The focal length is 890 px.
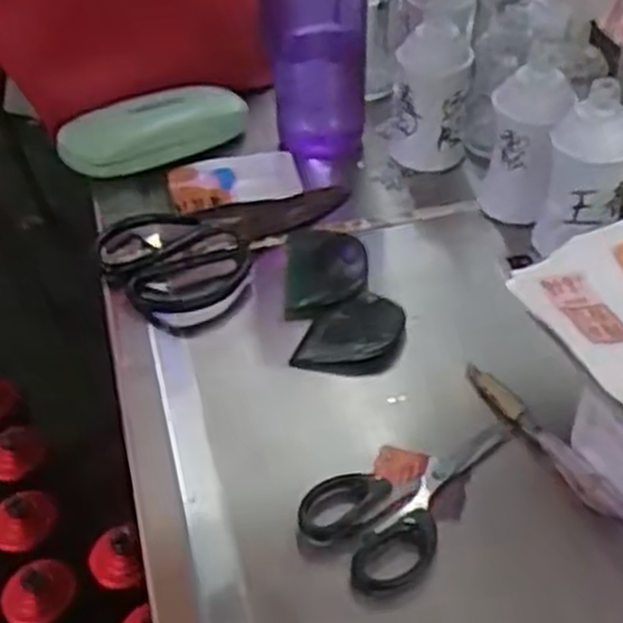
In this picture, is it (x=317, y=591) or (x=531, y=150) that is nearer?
(x=317, y=591)

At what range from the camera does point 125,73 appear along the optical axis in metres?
0.743

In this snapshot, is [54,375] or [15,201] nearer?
[15,201]

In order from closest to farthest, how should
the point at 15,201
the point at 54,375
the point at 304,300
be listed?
1. the point at 304,300
2. the point at 15,201
3. the point at 54,375

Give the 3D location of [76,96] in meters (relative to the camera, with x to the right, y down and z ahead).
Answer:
(-0.198, -0.181, 0.770)

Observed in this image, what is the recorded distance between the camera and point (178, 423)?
490 mm

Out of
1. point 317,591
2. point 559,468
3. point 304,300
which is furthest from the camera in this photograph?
point 304,300

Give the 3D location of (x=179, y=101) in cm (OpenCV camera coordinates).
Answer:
(-10.1, -16.1, 69.7)

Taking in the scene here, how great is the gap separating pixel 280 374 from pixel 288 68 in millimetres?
280

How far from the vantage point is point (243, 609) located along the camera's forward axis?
1.351 ft

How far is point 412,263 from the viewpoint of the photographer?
0.634 metres

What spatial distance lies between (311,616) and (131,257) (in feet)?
0.962

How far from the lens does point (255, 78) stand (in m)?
0.772

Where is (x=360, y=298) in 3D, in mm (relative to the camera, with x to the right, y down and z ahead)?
(32, -9, 579)

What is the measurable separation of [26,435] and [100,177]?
54.2cm

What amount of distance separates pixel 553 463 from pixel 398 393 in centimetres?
9.8

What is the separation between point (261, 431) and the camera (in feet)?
1.603

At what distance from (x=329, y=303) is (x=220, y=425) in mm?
126

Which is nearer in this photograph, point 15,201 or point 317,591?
point 317,591

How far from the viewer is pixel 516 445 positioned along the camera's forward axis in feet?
1.598

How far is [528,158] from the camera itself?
24.03 inches

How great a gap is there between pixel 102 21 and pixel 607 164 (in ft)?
1.311

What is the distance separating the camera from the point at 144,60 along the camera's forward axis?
0.738 meters
